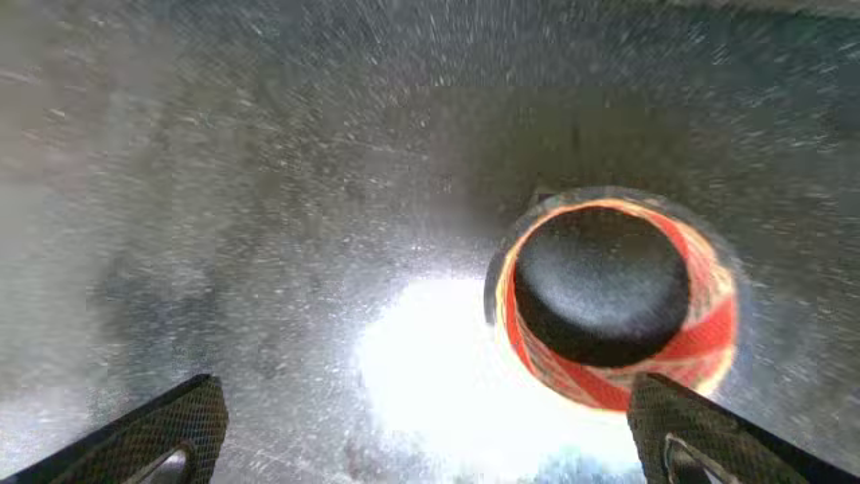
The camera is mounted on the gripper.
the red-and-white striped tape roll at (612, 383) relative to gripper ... Right: 7.4 cm, then down: 6.1 cm, then forward: 6.0 cm.
